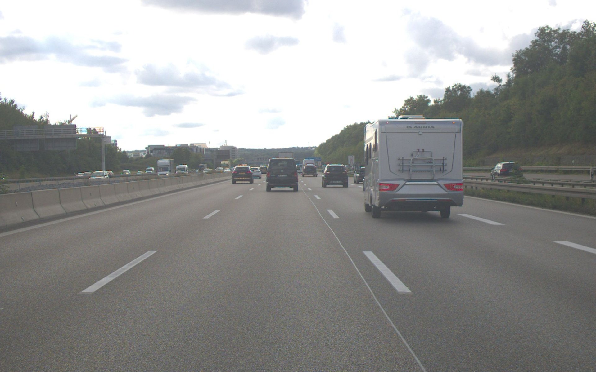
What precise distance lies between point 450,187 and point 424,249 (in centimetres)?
867

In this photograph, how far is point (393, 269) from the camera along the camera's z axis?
15.3m

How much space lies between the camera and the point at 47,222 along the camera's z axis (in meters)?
27.1

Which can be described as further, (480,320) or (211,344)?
(480,320)

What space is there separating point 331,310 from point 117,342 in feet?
8.97

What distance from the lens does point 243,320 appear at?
33.8ft

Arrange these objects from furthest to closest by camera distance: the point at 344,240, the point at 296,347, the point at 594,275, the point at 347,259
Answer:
1. the point at 344,240
2. the point at 347,259
3. the point at 594,275
4. the point at 296,347

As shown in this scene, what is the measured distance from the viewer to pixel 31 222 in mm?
27040

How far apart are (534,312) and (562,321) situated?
63 cm

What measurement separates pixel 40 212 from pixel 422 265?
51.3ft

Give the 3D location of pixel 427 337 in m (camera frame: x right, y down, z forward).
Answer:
(1.16, 1.36, 9.32)

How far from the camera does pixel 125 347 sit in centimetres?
884

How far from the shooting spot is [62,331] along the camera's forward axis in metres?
9.59

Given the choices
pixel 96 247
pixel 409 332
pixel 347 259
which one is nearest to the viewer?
pixel 409 332

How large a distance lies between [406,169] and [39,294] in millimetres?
16029

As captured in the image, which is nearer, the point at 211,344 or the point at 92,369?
the point at 92,369

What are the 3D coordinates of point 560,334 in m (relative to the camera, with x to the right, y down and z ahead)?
(2.35, 1.35, 9.48)

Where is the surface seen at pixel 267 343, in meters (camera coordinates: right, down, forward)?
(-0.24, 1.37, 9.04)

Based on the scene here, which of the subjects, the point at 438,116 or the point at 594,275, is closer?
the point at 594,275

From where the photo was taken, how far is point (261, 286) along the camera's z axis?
13124 mm

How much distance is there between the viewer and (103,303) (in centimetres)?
1157

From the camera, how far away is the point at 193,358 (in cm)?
829

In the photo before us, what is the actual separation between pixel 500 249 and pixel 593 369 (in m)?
10.6
